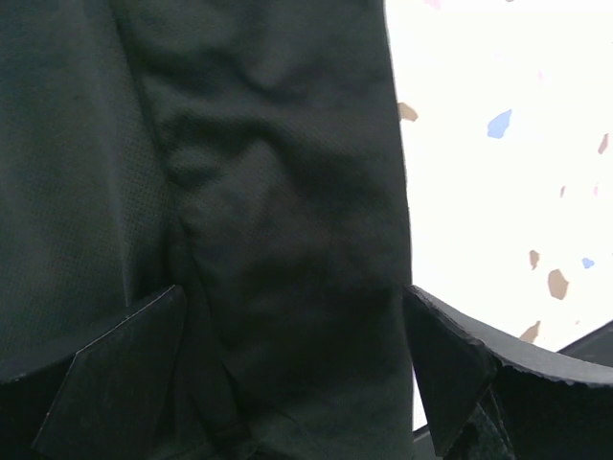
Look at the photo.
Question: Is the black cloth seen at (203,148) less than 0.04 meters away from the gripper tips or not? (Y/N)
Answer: N

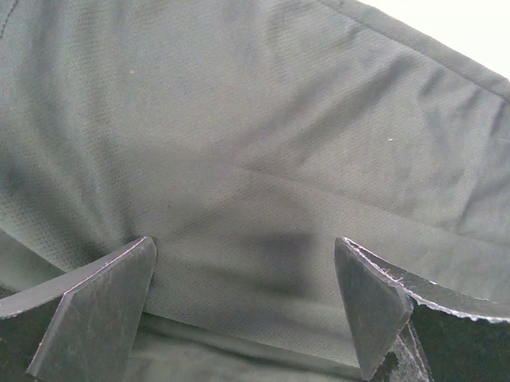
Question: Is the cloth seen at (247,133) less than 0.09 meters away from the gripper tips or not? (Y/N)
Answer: Y

